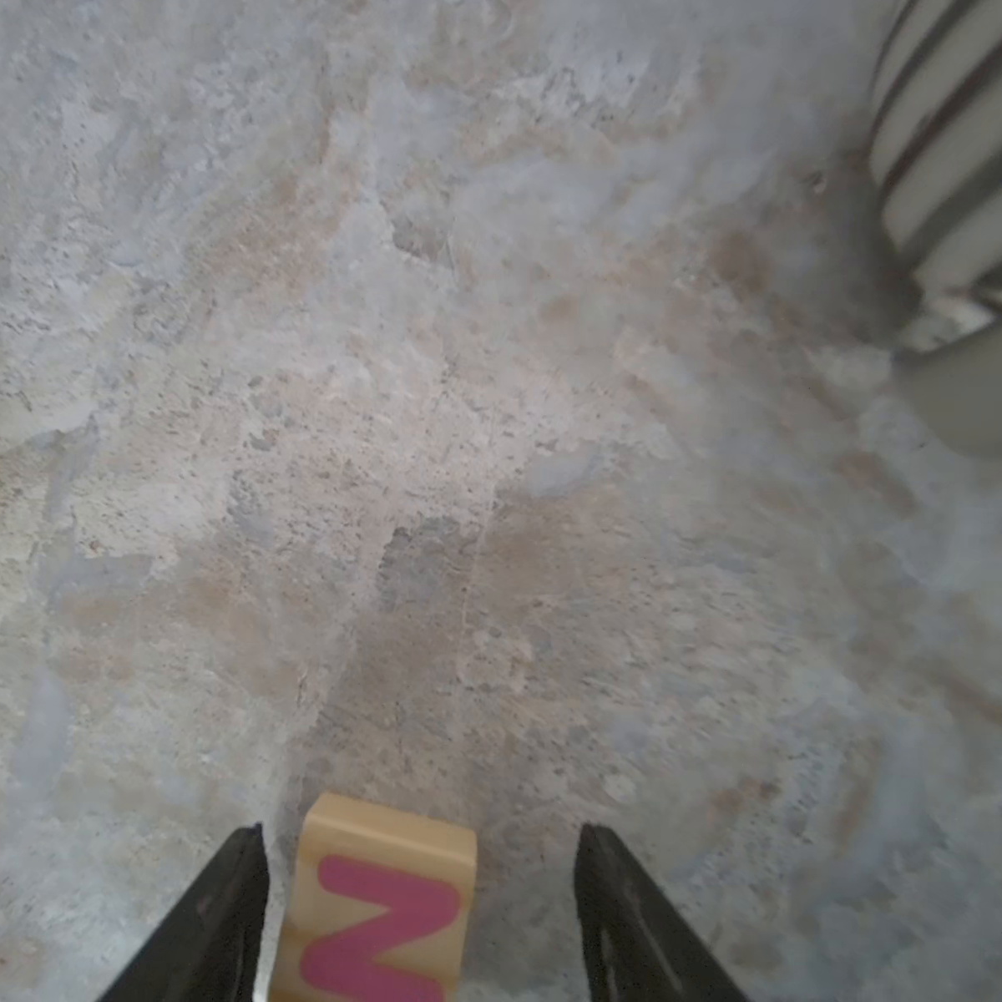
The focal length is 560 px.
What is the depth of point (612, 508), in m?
0.112
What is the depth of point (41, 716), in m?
0.114
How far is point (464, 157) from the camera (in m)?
0.123
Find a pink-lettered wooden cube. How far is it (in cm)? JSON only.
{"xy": [383, 903], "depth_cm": 9.0}
